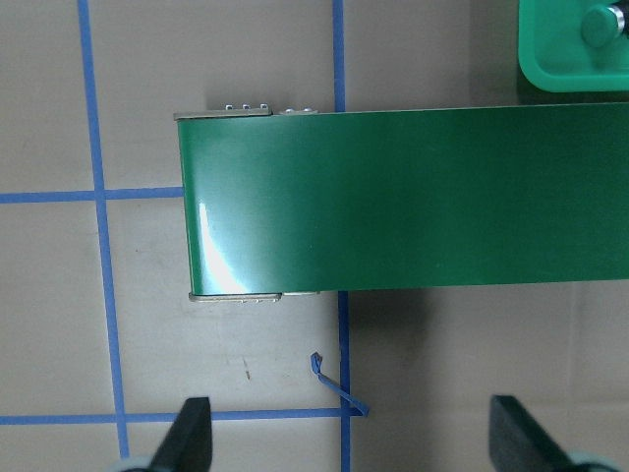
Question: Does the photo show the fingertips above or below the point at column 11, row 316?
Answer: Below.

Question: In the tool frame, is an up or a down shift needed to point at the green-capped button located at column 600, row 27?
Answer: Up.

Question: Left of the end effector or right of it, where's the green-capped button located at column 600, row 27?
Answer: Right.

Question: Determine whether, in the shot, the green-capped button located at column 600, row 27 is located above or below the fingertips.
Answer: Above.

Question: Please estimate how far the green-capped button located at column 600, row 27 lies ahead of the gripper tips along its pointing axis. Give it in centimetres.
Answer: ~27.8 centimetres.

